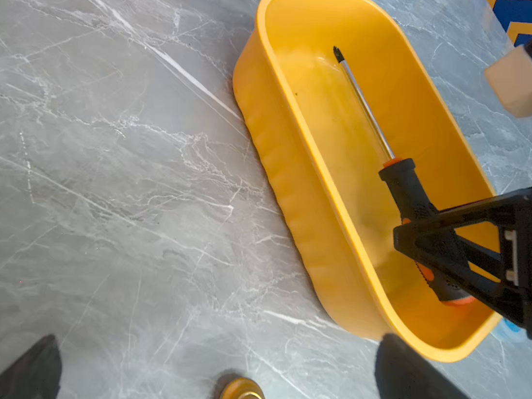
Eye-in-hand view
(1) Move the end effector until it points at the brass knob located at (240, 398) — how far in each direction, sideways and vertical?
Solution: 1.0 cm to the right, 9.2 cm down
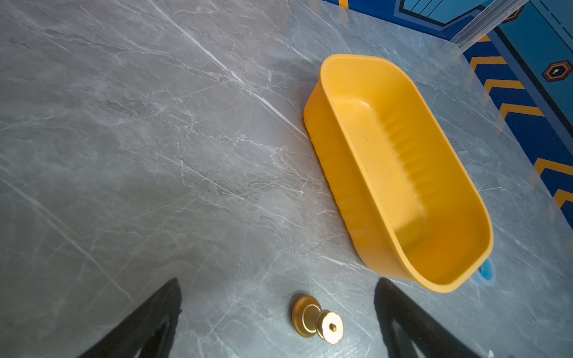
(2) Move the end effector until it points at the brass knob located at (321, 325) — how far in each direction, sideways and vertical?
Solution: 2.9 cm to the right, 6.6 cm down
